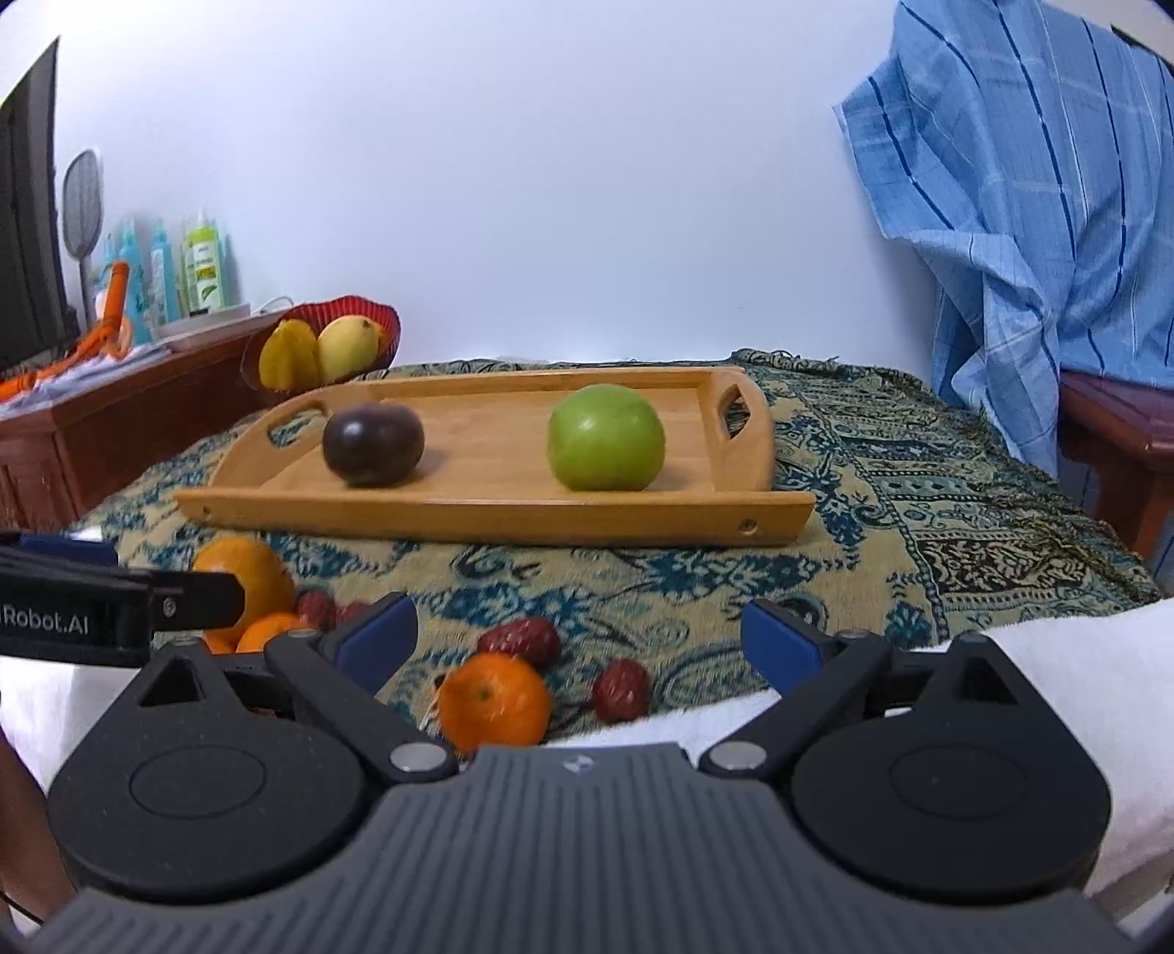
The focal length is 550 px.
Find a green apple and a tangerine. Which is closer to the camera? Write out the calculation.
Green apple: pixel (605, 435), depth ≈ 26.1 cm
Tangerine: pixel (491, 700), depth ≈ 15.8 cm
Compare the depths: 15.8 < 26.1
Closer to the camera: tangerine
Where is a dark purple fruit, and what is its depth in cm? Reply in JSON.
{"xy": [373, 445], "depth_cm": 30.6}
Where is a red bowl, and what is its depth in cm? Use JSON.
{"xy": [344, 303], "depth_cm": 72.6}
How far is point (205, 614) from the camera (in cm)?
14.5
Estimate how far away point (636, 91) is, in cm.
64.4
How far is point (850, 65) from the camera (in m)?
0.562
